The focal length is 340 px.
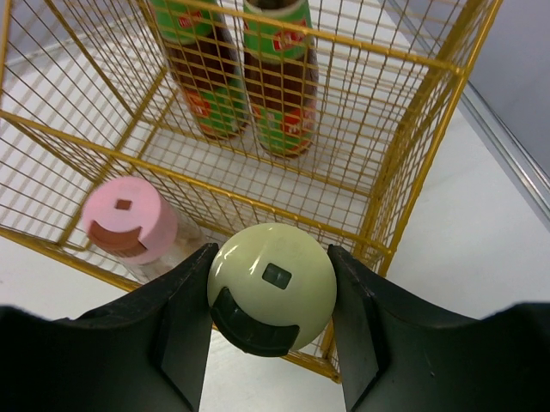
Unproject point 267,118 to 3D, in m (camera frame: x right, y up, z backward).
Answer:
(-0.003, 0.063, -0.247)

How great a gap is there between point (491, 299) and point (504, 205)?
93mm

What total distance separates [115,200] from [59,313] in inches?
7.87

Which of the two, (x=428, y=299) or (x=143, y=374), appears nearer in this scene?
(x=143, y=374)

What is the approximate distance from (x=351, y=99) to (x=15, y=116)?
0.298 meters

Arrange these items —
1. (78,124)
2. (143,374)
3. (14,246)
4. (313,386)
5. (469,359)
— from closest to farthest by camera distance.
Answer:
1. (469,359)
2. (143,374)
3. (313,386)
4. (14,246)
5. (78,124)

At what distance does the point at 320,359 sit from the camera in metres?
0.251

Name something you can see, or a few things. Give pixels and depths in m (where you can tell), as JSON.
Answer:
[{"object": "pink-lidded shaker", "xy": [130, 225], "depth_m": 0.187}, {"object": "yellow wire basket", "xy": [421, 154]}, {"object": "green-lidded shaker", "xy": [273, 287], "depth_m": 0.118}]

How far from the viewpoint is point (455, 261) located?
31.4cm

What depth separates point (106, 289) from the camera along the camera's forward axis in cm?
32.4

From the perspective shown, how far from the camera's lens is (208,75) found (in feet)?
0.736

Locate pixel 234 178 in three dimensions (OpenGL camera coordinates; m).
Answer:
(-0.039, 0.026, -0.347)

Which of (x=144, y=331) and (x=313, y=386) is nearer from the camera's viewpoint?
(x=144, y=331)

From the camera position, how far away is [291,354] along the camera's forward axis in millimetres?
194

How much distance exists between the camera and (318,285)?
12.0 centimetres

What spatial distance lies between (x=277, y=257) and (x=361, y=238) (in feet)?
0.246

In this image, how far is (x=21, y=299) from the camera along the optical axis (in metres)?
0.325

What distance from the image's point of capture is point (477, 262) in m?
0.312
